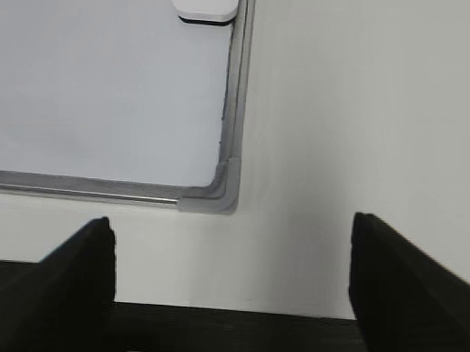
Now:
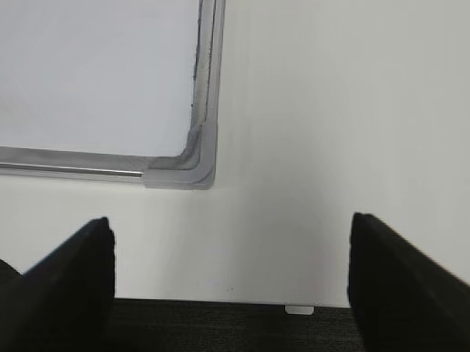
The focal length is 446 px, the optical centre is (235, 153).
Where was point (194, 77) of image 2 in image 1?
[222, 119]
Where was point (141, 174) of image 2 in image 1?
[176, 201]
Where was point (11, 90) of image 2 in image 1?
[71, 128]
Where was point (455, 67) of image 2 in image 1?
[452, 111]
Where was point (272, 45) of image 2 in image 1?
[290, 89]
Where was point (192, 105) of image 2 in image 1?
[220, 142]
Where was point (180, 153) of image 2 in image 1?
[209, 184]
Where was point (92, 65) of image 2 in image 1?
[137, 107]
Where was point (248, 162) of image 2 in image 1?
[266, 192]
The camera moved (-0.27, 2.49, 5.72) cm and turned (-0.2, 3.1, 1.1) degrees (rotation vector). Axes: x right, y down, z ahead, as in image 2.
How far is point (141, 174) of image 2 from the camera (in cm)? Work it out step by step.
Same point in image 1: (176, 201)
Lens distortion: small
Corrected for the turn = (176, 201) rotated by (0.2, -3.1, -1.1) degrees = (152, 201)
Disparity in y = 201 − 174 = 27 px
Pixels from centre = 201 − 153 = 48 px
Depth = (focal length × move down − pixels from centre × move ahead) / disparity = (446 × 2.49 − 48 × 5.72) / 27 = (1110.54 − 274.56) / 27 = 835.98 / 27 = 31.0 cm
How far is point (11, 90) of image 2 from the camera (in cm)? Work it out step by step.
Same point in image 1: (71, 128)
Lens distortion: small
Corrected for the turn = (71, 128) rotated by (0.2, -3.1, -1.1) degrees = (43, 129)
Disparity in y = 129 − 90 = 39 px
Pixels from centre = 129 − 153 = -24 px
Depth = (focal length × move down − pixels from centre × move ahead) / disparity = (446 × 2.49 − (-24) × 5.72) / 39 = (1110.54 − (-137.28)) / 39 = 1247.82 / 39 = 32.0 cm
